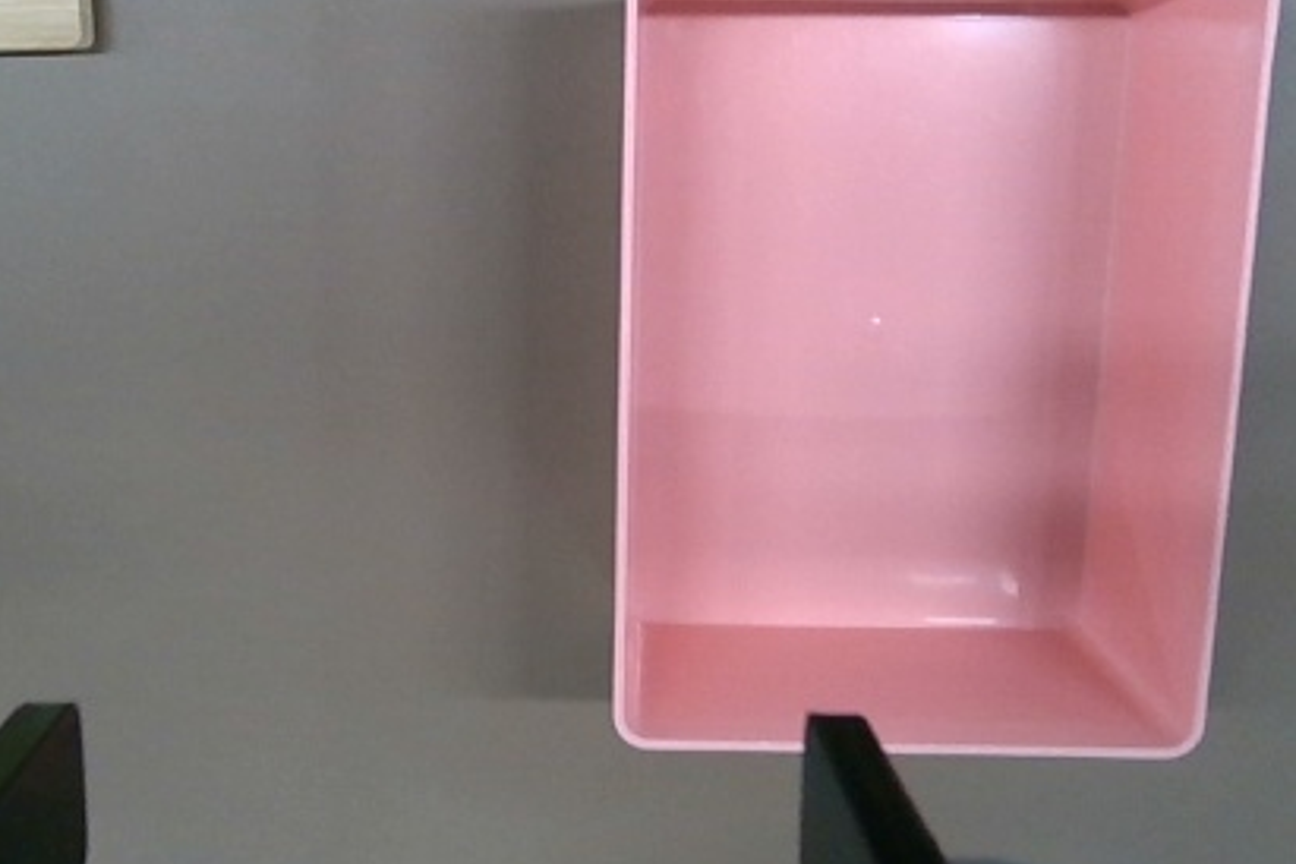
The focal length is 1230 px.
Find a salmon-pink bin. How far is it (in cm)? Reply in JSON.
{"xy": [944, 190], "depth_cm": 56.7}
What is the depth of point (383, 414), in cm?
59.0
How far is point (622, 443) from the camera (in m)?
0.49
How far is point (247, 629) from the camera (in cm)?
60.9
